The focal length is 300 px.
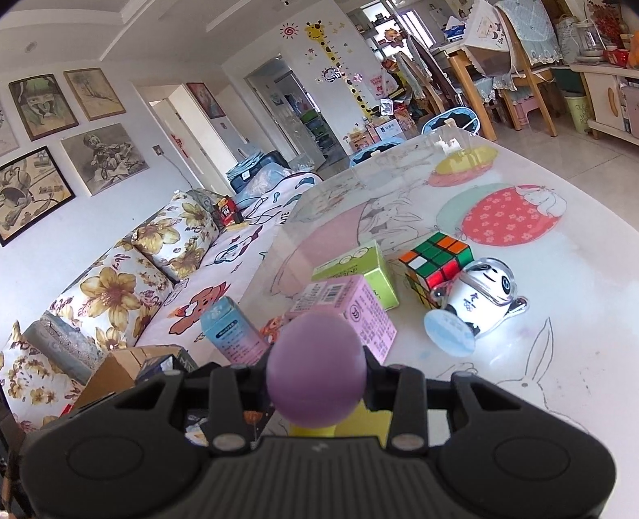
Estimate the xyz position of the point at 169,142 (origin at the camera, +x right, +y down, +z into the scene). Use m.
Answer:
(-1.089, -0.875, 1.927)

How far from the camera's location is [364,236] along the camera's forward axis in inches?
17.54

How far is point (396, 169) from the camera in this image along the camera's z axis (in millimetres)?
639

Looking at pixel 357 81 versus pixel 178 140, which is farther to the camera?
pixel 357 81

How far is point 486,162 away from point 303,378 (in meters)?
0.477

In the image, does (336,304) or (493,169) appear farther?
(493,169)

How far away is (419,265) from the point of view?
0.740 ft

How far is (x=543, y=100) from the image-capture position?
52.96 inches

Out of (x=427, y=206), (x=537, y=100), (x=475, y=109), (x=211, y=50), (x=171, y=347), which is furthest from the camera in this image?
(x=211, y=50)

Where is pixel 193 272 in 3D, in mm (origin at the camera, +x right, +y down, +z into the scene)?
(-554, 52, 1255)

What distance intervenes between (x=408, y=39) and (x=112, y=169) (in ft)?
6.427

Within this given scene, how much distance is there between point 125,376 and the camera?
0.423m

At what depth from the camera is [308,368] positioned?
0.313ft

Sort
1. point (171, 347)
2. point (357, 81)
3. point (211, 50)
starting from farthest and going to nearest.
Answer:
point (357, 81)
point (211, 50)
point (171, 347)

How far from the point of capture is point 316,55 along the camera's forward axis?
324.1 cm

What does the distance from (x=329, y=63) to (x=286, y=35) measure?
0.689 m

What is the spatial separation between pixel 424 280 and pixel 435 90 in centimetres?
234.4

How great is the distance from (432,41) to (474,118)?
3.994m

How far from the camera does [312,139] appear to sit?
14.626 ft

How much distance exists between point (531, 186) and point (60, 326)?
1.315m

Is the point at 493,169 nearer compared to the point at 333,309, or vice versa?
the point at 333,309

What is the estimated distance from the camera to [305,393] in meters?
0.093

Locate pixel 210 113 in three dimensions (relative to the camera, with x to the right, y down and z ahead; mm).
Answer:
(-1065, -1453, 2615)
